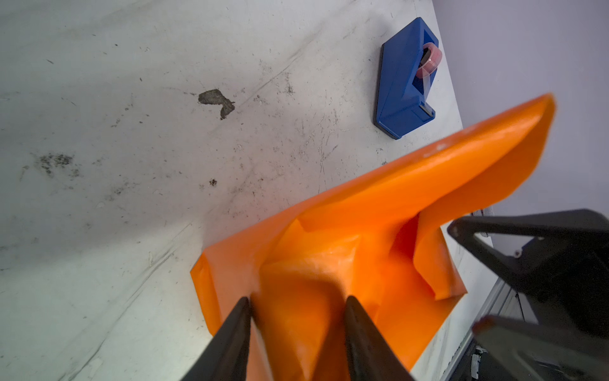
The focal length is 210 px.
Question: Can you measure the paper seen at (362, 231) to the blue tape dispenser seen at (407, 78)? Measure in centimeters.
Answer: 29.0 centimeters.

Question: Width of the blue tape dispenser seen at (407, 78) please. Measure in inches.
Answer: 3.2 inches.

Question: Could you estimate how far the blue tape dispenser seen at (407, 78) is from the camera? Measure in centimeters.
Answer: 30.2 centimeters.

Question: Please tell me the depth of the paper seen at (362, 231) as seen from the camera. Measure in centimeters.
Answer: 9.7 centimeters.

